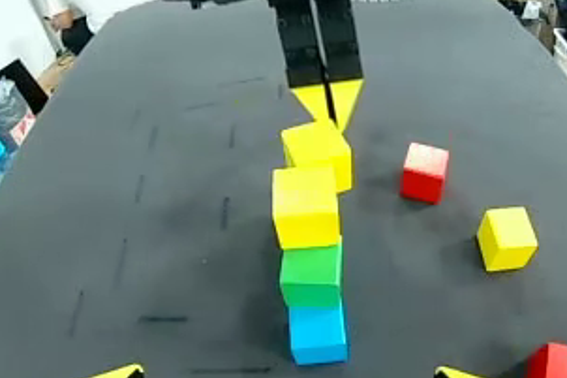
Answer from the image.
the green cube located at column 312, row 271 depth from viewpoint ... 0.194 m.
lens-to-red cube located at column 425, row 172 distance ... 0.260 m.
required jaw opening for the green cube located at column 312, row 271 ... 0.030 m.
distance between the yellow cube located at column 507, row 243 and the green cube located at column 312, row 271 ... 0.127 m.
